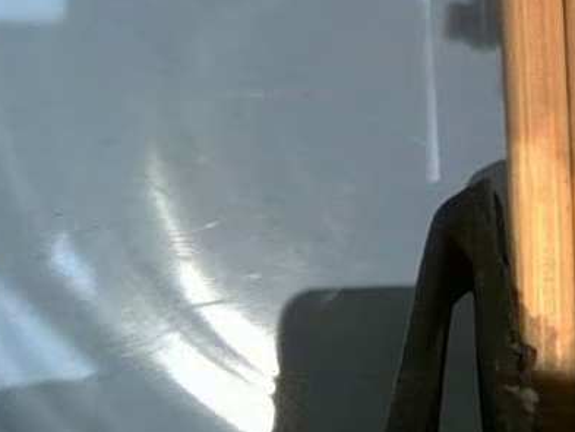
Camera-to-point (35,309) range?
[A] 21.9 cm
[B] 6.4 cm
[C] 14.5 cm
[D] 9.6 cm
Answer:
C
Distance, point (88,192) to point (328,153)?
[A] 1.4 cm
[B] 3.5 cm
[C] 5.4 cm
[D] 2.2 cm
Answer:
B
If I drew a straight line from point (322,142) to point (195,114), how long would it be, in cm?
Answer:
1.9 cm.
